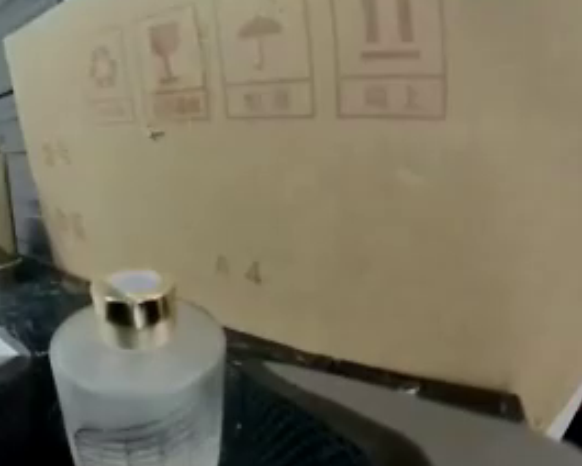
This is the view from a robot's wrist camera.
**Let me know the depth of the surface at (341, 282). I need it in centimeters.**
about 21.1 centimeters

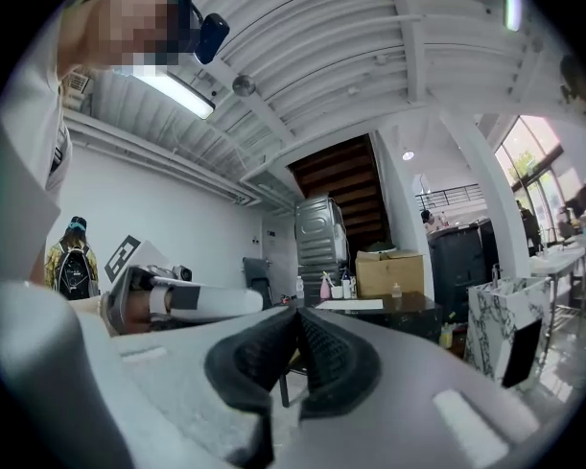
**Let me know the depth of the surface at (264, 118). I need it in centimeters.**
about 146.8 centimeters

